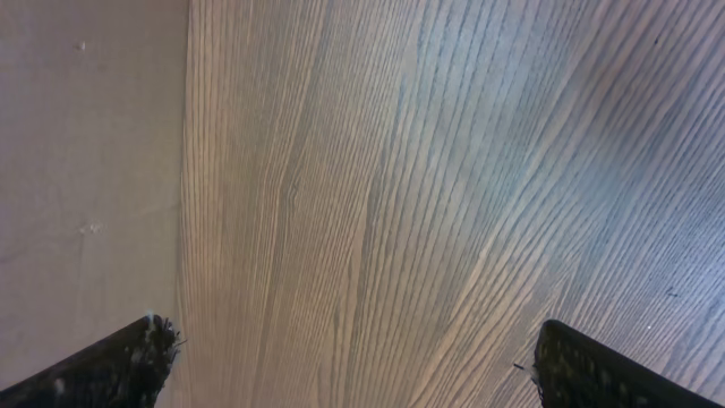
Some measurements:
Query: What distance separates the spot at (576, 243) from the camera?
Options: 30.3 centimetres | 16.5 centimetres
Result: 30.3 centimetres
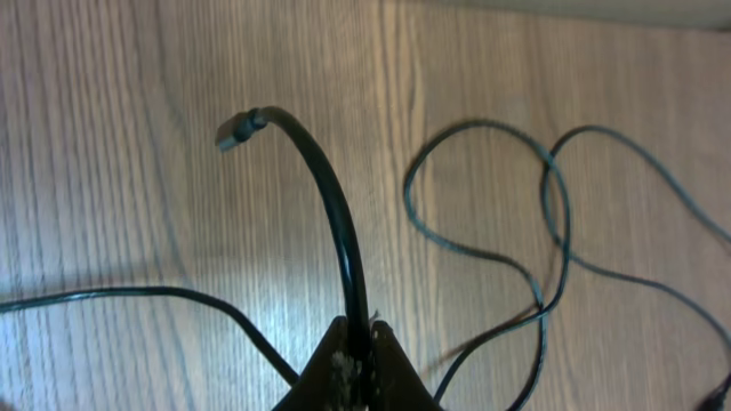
Query: What distance separates the spot at (666, 167) from the camera?
Options: 17.5 centimetres | 8.7 centimetres | 35.6 centimetres | 72.1 centimetres
Result: 35.6 centimetres
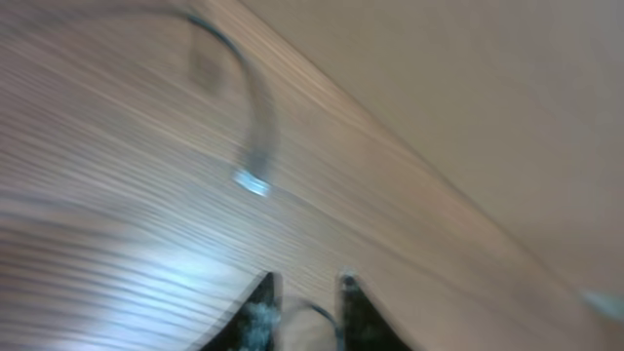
Query: What distance separates the spot at (177, 88) from the camera?
Options: 258.6 centimetres | 58.3 centimetres | 122.8 centimetres | 27.7 centimetres
Result: 27.7 centimetres
